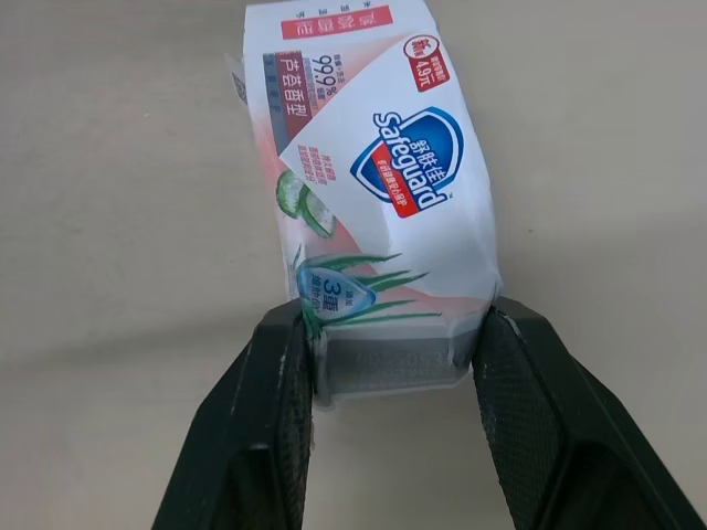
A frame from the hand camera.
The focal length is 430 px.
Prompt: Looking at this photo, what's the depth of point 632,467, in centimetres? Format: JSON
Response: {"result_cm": 5.6}

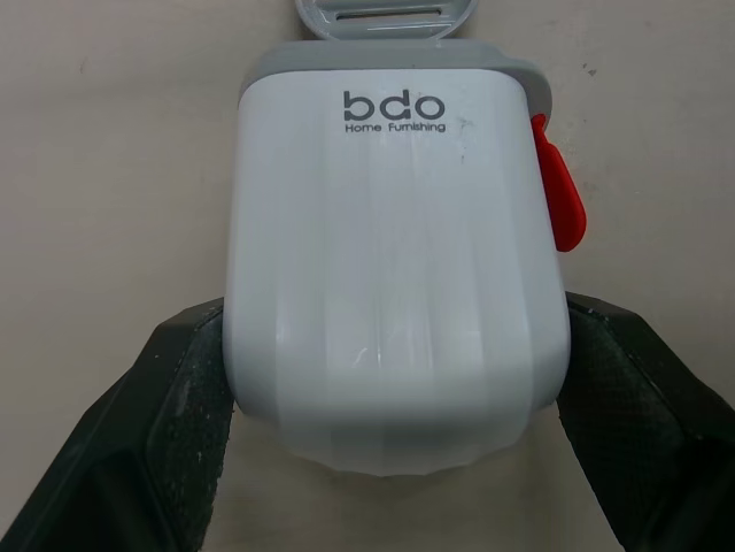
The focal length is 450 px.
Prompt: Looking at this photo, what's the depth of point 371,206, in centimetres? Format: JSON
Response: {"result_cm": 7.9}

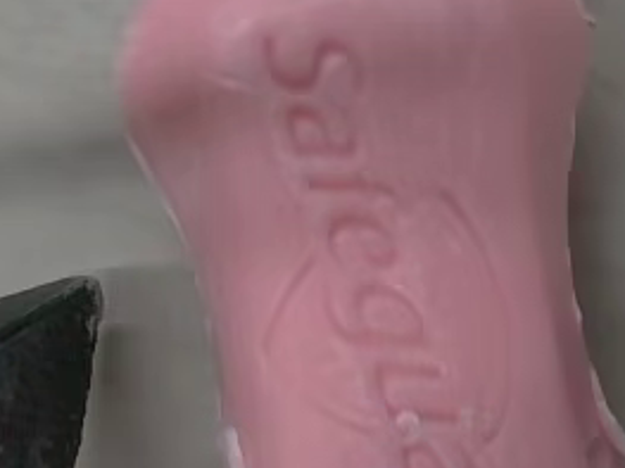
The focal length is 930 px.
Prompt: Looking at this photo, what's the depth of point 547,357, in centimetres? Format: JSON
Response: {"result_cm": 8.1}

